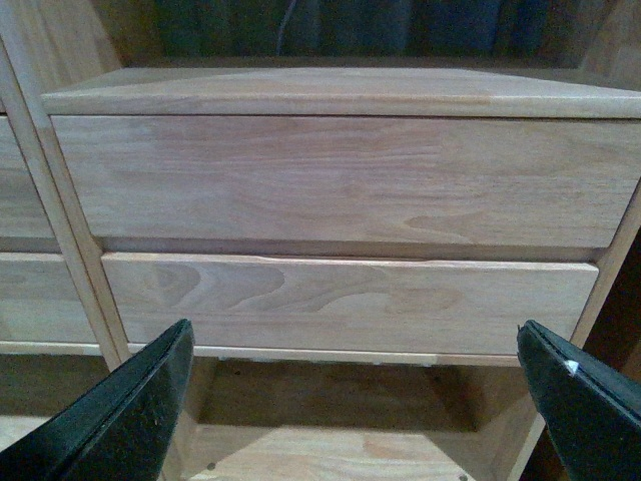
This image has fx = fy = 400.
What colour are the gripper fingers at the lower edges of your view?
The gripper fingers are black.
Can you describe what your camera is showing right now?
I see a piece of pale wooden furniture with wide flat panels and open spaces above and below them, with my two gripper fingers at the lower left and right.
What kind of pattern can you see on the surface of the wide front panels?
Natural wood grain
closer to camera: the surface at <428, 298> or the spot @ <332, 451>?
The surface at <428, 298> is in front.
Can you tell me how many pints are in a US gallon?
There are 8 pints in a US gallon.
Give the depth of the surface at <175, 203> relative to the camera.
About 0.405 m from the camera.
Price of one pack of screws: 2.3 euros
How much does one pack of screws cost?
2.3 euros
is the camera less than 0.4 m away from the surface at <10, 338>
Nope
